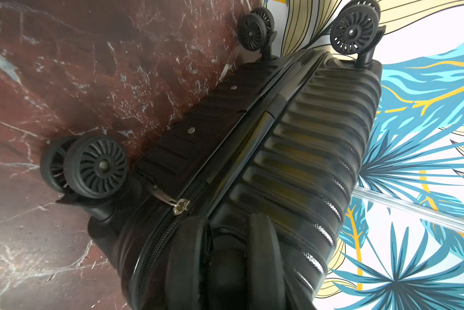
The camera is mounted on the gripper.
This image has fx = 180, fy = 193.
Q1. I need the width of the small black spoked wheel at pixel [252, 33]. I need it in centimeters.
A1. 5.0 cm.

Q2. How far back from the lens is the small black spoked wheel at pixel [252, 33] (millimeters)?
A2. 301 mm.

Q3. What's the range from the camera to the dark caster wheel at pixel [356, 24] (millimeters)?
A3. 229 mm.

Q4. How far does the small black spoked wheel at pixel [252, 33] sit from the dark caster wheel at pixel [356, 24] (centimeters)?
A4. 14.4 cm.

